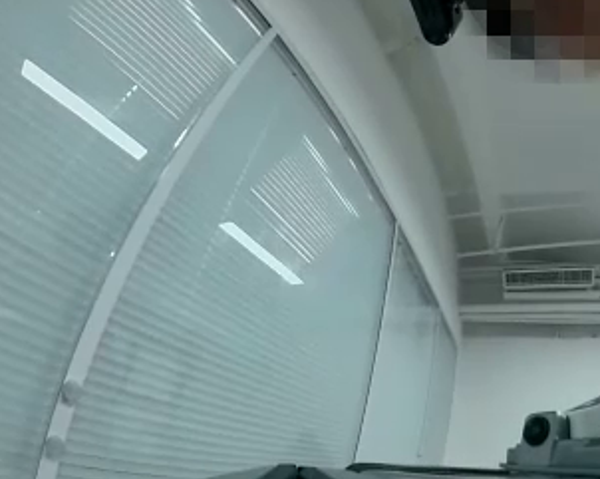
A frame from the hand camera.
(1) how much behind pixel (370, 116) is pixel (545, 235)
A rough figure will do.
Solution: Roughly 0.9 m
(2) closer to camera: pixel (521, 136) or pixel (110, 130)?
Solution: Pixel (110, 130)
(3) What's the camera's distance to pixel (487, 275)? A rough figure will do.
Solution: Roughly 2.9 m
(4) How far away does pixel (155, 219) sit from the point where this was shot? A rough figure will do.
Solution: Roughly 0.6 m
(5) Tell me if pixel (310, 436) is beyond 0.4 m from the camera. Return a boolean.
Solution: True
